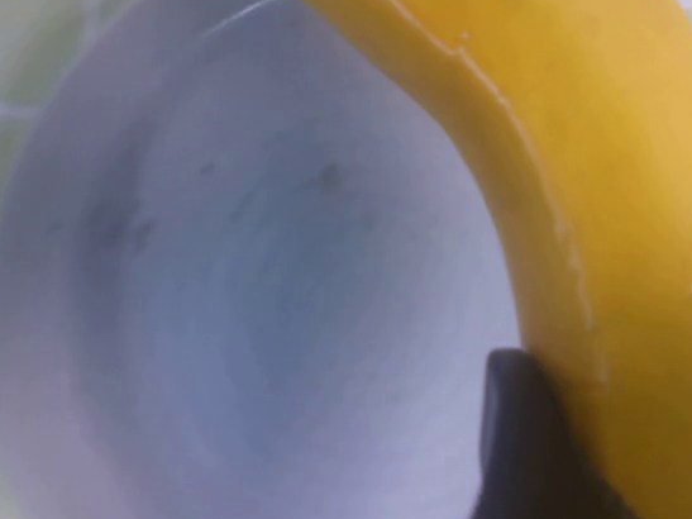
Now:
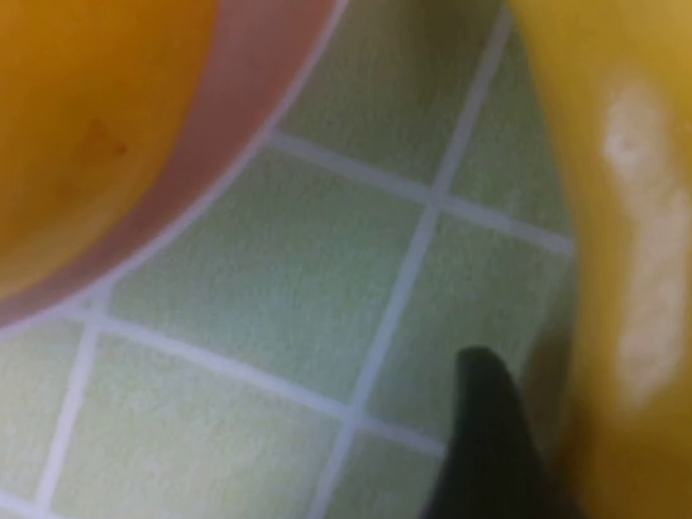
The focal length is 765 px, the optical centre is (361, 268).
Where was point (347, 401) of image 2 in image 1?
out of view
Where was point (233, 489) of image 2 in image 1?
out of view
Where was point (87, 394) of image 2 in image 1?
out of view
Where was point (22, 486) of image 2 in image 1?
out of view
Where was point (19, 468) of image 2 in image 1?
out of view
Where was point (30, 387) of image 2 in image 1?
out of view
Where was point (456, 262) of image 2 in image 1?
out of view
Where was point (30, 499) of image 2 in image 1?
out of view
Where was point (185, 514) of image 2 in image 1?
out of view
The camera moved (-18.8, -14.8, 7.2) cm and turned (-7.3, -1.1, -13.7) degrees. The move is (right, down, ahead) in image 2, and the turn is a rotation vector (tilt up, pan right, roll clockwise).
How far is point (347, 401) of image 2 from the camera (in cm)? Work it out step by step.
Same point in image 1: out of view, so can't triangulate
Estimated depth ≈ 14.5 cm
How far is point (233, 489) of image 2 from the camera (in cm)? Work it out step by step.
Same point in image 1: out of view, so can't triangulate
Estimated depth ≈ 15.0 cm
